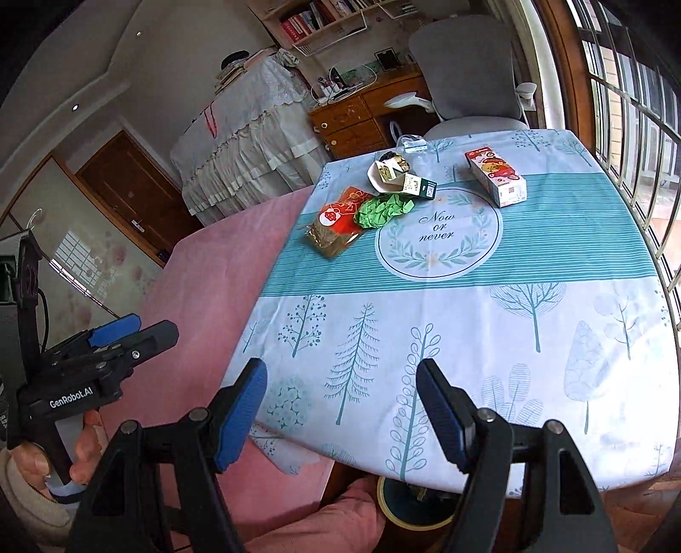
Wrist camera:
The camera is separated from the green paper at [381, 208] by 40 cm.
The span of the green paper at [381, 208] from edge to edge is 5 cm.
